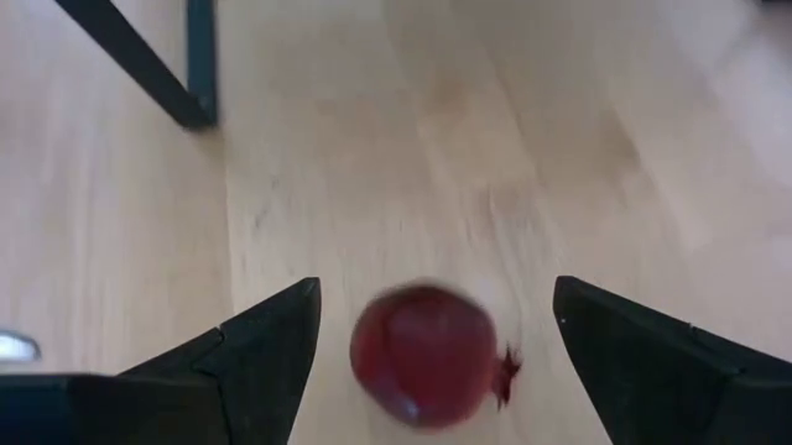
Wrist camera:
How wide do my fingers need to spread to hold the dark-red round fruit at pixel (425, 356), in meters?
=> 0.045 meters
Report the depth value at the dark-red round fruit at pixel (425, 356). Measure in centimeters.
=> 11.6 centimeters
